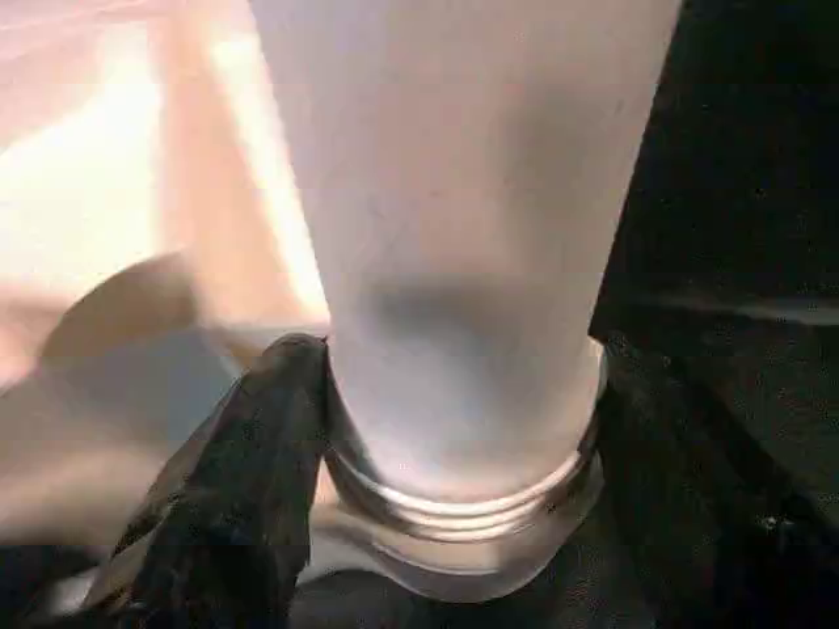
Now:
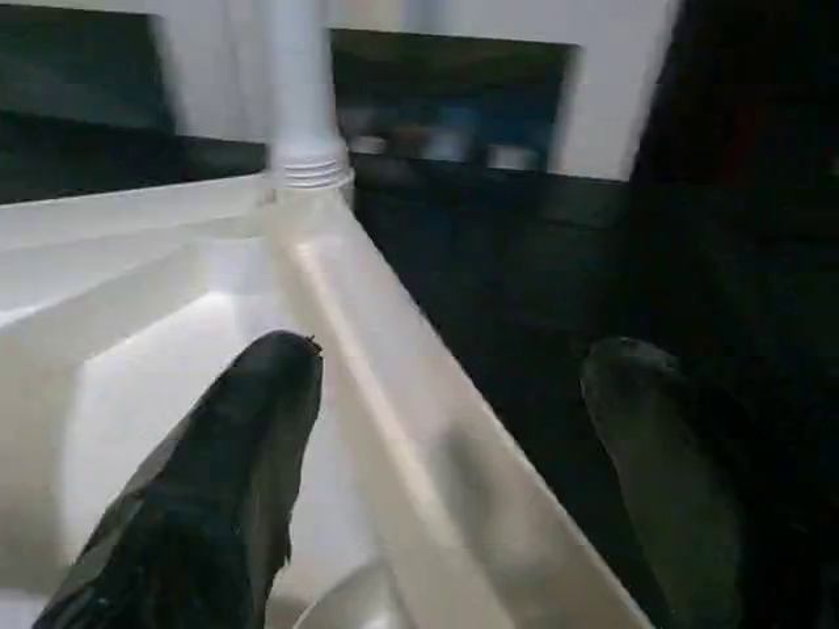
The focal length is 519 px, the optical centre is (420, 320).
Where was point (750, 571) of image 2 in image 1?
on the gripper
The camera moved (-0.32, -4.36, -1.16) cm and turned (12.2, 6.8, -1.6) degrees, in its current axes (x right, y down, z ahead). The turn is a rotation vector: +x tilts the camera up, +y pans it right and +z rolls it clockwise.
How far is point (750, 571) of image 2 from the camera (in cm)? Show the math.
Match in image 1: it moves with the camera, so can't triangulate
Estimated depth: about 6.2 cm
